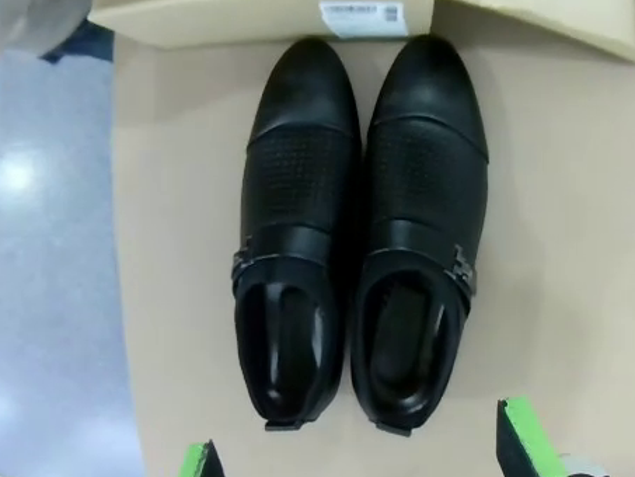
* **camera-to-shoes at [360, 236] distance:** 33.2cm.
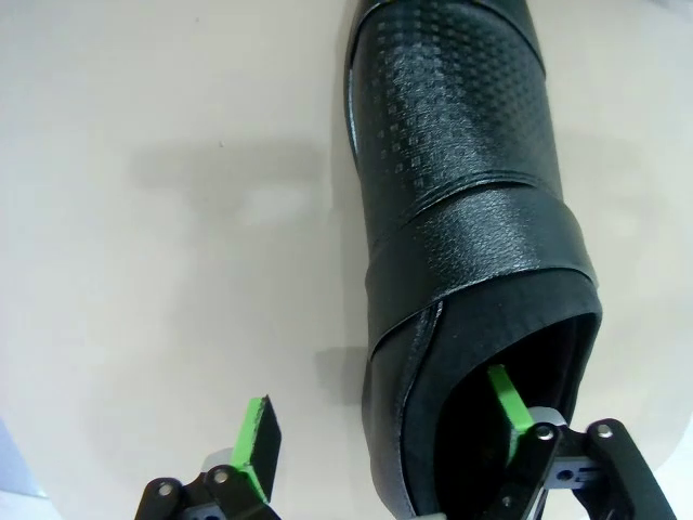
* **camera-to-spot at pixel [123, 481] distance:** 18.3cm.
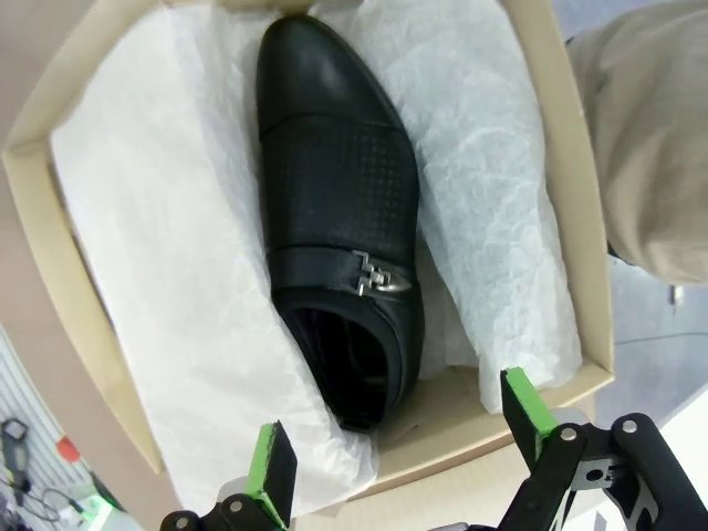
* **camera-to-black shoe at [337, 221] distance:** 21.3cm.
